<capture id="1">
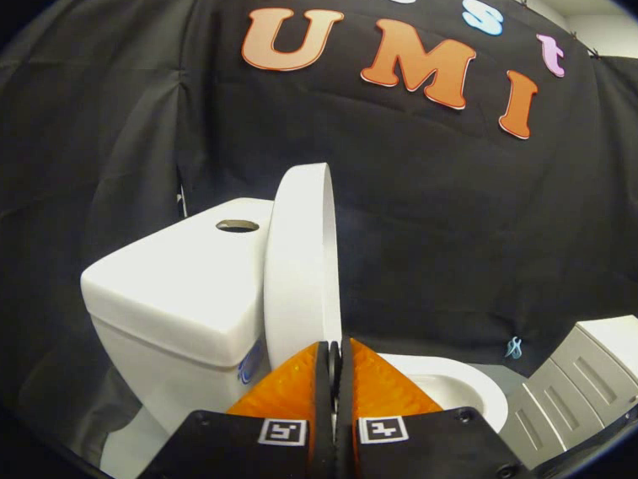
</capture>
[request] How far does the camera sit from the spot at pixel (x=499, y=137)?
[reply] 844 mm
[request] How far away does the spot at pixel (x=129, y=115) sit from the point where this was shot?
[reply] 706 mm
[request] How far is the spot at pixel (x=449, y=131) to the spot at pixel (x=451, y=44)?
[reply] 448 mm
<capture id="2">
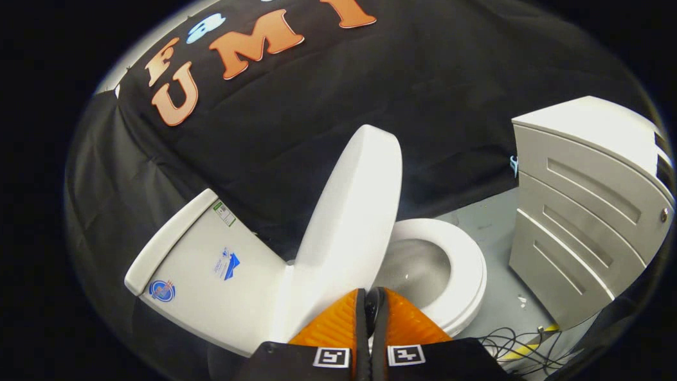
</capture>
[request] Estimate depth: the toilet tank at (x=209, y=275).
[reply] 361 mm
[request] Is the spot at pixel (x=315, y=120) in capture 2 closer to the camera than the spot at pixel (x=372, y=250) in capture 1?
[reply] Yep
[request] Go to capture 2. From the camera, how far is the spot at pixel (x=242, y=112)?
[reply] 895 mm
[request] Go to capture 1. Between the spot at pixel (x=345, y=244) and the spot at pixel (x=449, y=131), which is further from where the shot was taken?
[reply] The spot at pixel (x=345, y=244)
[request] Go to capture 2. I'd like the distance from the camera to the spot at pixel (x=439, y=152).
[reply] 1053 mm
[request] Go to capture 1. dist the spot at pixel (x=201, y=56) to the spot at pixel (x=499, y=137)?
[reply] 1313 mm
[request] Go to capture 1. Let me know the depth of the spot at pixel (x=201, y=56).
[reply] 803 mm
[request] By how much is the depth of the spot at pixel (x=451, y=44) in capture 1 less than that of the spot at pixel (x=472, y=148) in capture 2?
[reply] 332 mm
